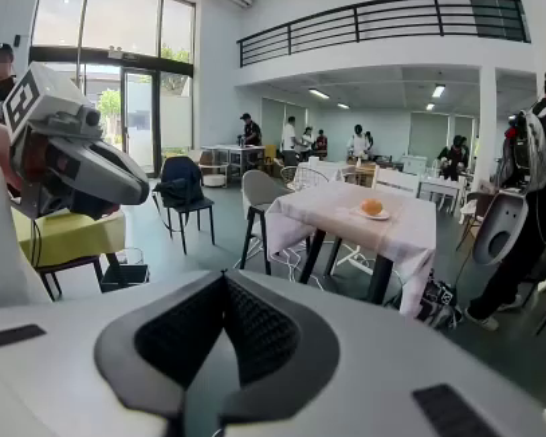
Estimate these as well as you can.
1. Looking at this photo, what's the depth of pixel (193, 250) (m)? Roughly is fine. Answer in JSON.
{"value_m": 1.9}
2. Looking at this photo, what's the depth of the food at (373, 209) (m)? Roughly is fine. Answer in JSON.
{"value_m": 0.9}
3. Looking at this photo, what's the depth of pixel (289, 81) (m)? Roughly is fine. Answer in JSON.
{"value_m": 4.9}
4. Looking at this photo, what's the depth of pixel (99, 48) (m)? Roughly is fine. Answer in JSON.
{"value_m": 2.1}
